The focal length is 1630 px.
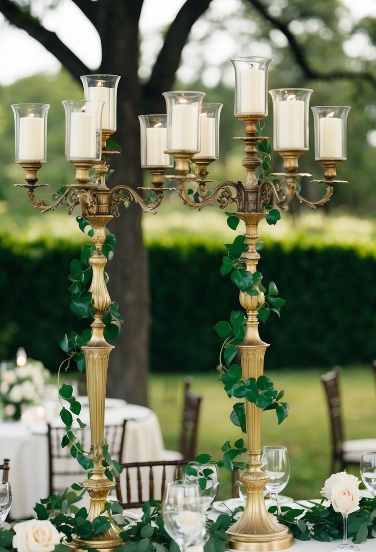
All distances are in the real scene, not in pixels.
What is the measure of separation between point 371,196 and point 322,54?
29.0 m

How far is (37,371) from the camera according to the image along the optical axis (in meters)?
11.1

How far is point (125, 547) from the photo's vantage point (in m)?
5.02

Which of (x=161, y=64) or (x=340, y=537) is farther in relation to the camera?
(x=161, y=64)

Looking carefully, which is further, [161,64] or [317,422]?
[317,422]

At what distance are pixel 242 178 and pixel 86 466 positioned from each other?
1856 inches

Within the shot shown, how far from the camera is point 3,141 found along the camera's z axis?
54.4m

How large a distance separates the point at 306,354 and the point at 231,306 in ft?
6.36

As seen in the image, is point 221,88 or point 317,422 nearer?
point 317,422

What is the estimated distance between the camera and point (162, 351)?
25.3 metres

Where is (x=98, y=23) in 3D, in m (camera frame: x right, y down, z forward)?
(-0.73, -2.06, 13.31)

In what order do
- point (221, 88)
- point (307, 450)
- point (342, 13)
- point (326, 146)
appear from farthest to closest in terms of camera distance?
point (221, 88), point (342, 13), point (307, 450), point (326, 146)

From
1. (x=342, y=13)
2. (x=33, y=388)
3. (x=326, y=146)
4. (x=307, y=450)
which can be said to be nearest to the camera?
(x=326, y=146)

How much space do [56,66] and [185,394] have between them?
40543 mm

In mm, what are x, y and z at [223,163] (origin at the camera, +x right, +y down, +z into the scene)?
(1266, -4046, 58793)

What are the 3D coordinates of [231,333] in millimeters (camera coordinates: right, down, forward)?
(142, 187, 5320)

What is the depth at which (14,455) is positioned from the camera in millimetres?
9996

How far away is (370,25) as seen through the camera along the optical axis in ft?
55.0

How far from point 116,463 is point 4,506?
469mm

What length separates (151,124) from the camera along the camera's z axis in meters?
5.47

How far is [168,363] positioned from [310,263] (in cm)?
273

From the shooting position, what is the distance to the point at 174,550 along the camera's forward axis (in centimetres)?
492

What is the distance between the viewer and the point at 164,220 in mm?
28018
